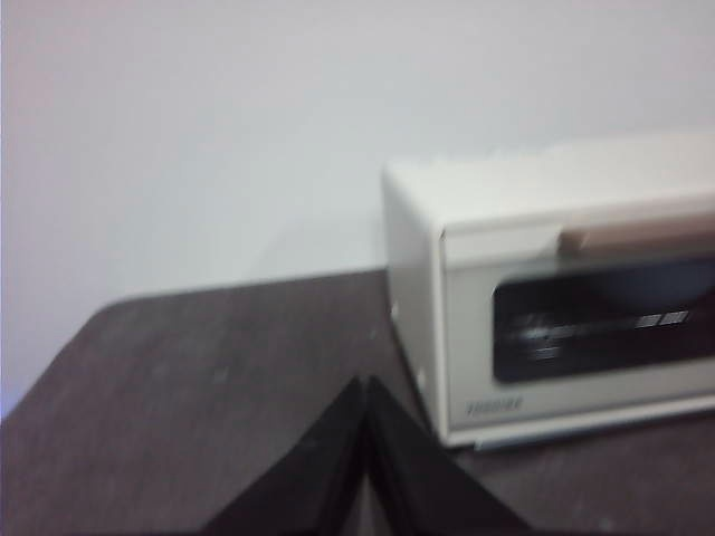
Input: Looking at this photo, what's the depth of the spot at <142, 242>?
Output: About 74.0 cm.
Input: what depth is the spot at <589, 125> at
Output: The depth is 72.4 cm.
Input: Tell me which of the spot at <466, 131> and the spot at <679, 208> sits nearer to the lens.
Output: The spot at <679, 208> is nearer.
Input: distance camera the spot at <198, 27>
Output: About 64.4 cm from the camera.
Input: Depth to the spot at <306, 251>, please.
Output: 77.4 cm from the camera.
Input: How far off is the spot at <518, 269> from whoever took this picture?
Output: The spot at <518, 269> sits about 33.2 cm away.
